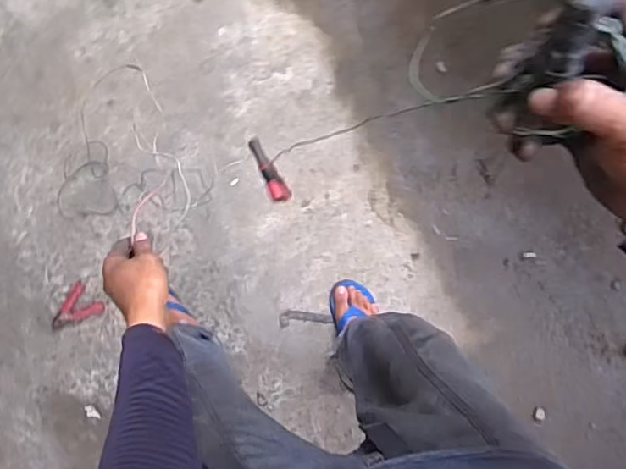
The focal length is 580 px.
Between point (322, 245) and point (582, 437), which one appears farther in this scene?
point (582, 437)

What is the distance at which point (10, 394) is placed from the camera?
4.137 feet

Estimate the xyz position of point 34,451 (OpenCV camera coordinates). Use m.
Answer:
(-0.647, 0.506, 1.284)

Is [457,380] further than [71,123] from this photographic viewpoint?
No

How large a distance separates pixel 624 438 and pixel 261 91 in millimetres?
1238

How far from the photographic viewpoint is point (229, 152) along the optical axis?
1320mm

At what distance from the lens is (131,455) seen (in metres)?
0.484

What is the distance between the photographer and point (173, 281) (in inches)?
51.52

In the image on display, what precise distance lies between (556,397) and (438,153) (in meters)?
0.675

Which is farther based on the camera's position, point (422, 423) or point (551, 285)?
point (551, 285)

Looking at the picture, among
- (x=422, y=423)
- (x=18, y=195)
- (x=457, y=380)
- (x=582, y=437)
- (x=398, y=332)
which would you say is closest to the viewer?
(x=422, y=423)

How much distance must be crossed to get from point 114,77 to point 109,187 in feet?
0.807

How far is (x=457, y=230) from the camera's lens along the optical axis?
144.5 cm

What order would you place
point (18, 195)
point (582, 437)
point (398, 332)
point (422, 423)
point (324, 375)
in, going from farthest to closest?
point (582, 437)
point (324, 375)
point (18, 195)
point (398, 332)
point (422, 423)

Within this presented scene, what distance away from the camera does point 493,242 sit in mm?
1468

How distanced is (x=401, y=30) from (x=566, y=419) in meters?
1.034

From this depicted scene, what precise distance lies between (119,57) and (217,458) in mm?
929

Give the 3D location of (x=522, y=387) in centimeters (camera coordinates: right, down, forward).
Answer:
(50.2, 37.2, 150.7)

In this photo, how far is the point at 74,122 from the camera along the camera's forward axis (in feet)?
4.137

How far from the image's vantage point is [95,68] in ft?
4.081

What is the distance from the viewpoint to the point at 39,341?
1.270 m

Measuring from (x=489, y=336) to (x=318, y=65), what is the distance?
763 millimetres

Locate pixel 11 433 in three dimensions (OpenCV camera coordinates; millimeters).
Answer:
(-694, 461, 1266)
